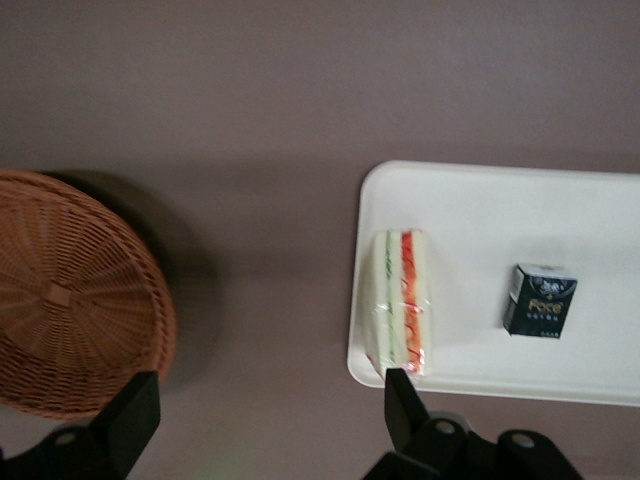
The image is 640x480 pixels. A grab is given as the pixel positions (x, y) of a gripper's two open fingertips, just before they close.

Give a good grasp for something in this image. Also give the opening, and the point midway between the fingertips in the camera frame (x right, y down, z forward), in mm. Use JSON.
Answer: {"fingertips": [[367, 329], [439, 332]], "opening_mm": 67, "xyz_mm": [76, 81, 364]}

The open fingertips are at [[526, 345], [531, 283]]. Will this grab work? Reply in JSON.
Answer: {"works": false, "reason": "finger_hits_object"}

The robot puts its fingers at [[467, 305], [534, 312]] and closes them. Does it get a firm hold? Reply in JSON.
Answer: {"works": false, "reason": "finger_hits_object"}

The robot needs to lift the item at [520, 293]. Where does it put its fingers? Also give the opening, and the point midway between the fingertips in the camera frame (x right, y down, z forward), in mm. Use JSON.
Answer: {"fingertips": [[493, 289], [573, 305]], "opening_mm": 88, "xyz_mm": [226, 56, 413]}

